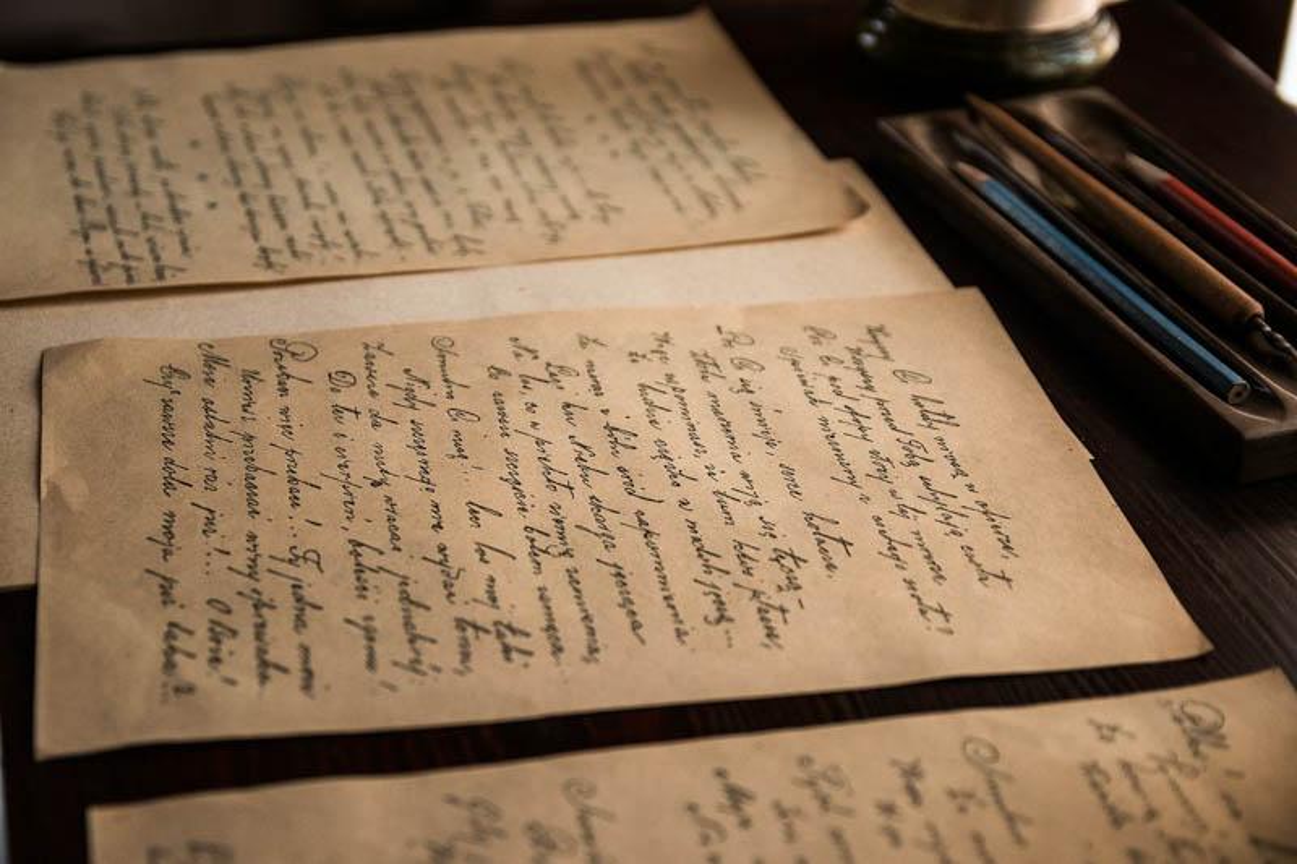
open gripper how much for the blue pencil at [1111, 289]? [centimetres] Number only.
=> 0.6
